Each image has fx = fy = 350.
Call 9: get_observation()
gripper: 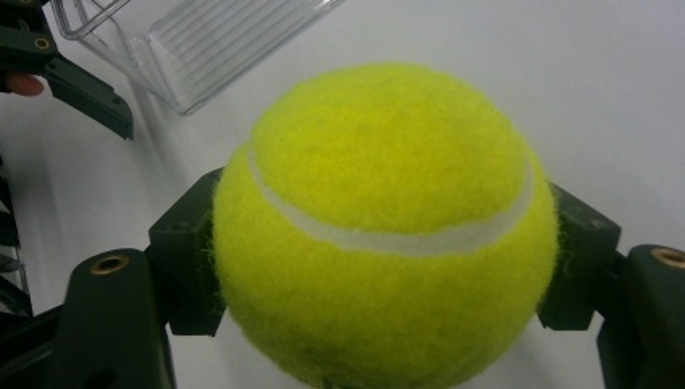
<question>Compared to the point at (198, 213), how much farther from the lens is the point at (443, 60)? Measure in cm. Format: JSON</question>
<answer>{"estimate_cm": 10.3}</answer>
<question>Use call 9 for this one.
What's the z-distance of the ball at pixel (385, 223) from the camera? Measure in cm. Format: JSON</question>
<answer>{"estimate_cm": 5.2}</answer>
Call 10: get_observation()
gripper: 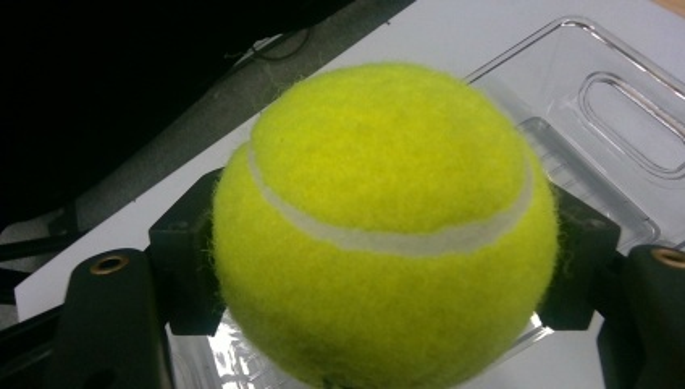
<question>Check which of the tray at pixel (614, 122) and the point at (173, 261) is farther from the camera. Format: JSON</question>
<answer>{"estimate": "tray at pixel (614, 122)"}</answer>
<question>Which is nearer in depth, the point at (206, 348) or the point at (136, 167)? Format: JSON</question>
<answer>{"estimate": "point at (206, 348)"}</answer>
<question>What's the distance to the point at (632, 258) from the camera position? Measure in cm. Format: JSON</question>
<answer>{"estimate_cm": 6.7}</answer>
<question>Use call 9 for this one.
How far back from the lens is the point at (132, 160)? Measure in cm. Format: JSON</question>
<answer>{"estimate_cm": 22.3}</answer>
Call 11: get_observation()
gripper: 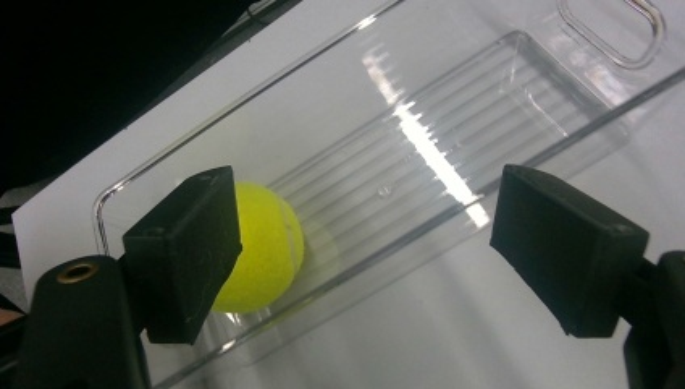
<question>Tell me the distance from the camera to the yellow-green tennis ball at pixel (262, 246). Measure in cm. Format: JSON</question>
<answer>{"estimate_cm": 16.1}</answer>
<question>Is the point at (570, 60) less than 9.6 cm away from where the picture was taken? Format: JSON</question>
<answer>{"estimate": false}</answer>
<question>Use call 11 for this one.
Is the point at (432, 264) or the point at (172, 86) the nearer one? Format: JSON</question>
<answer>{"estimate": "point at (432, 264)"}</answer>
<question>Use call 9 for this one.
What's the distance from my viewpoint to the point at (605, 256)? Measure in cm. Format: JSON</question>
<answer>{"estimate_cm": 7.1}</answer>
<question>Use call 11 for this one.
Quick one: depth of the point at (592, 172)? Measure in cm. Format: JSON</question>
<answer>{"estimate_cm": 18.3}</answer>
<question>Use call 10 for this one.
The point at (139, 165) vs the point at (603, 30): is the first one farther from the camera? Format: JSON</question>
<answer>{"estimate": true}</answer>
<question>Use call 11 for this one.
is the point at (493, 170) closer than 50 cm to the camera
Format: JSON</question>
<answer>{"estimate": true}</answer>
